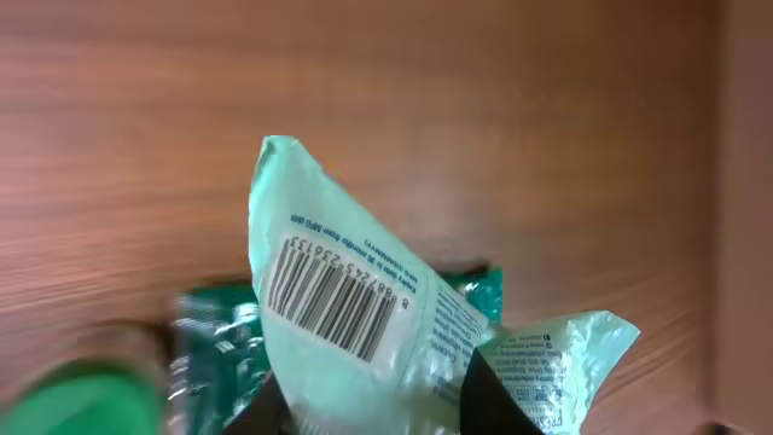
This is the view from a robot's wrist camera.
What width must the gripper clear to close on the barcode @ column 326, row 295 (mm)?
14 millimeters
